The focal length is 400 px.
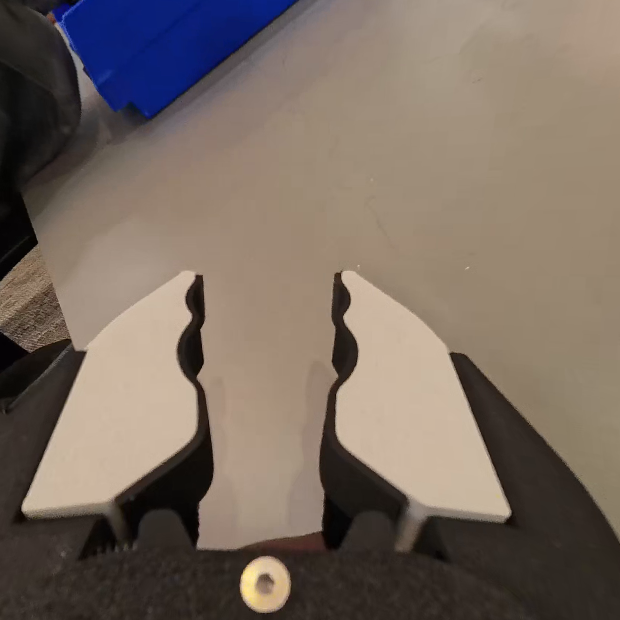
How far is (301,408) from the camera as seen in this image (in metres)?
0.203

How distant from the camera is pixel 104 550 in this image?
0.060 m

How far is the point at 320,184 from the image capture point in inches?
10.38

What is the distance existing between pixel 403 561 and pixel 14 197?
1.596 feet

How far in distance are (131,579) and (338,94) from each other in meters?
0.315

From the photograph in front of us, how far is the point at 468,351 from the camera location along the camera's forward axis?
0.191 metres

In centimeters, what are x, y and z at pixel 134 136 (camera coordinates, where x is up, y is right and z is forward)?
(16.4, -16.8, 36.5)

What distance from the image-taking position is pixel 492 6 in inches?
11.16

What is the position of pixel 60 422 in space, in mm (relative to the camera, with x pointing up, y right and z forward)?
(-21, -46, 70)

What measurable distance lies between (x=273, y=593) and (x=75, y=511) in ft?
0.104

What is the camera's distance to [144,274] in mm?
280

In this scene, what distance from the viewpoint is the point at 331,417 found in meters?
0.079

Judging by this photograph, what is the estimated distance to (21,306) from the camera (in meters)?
1.477

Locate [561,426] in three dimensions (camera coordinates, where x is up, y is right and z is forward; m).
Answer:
(-0.045, 0.097, 0.168)

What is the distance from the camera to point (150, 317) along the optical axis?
0.099 metres
